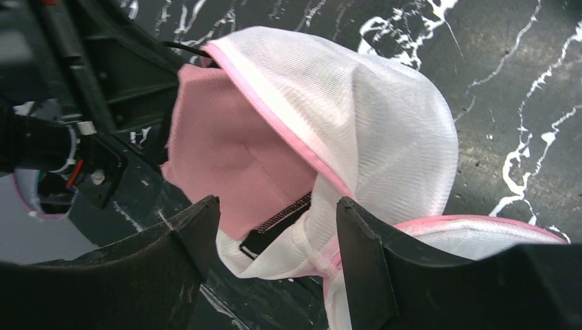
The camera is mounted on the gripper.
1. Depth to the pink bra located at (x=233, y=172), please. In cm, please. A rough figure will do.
22 centimetres
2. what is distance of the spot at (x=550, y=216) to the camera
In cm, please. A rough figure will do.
19 centimetres
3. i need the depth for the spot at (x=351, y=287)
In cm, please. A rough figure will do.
11 centimetres
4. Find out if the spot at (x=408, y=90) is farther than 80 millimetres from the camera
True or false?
True
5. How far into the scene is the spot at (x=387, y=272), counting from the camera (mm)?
73 millimetres
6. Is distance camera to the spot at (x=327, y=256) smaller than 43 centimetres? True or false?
True
